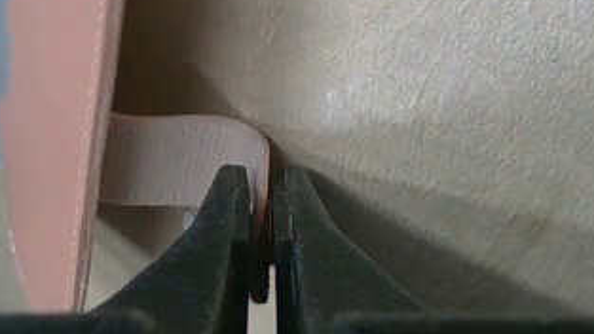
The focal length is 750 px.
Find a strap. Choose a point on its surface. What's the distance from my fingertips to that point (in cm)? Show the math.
Where the fingertips would meet: at (264, 182), depth ~ 15.0 cm
Strap: at (173, 160), depth ~ 16.0 cm
Ahead = object depth - fingertip depth = 16.0 - 15.0 = 1.0 cm
Right of the fingertips ~ -2.0 cm
Down from the fingertips ~ -0.4 cm
Total distance = sqrt(ahead**2 + right**2 + down**2) = sqrt(1.0**2 + (-2.0)**2 + (-0.4)**2) = 2.3 cm
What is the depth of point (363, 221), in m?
0.142
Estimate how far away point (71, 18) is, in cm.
14.6
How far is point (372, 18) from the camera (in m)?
0.132
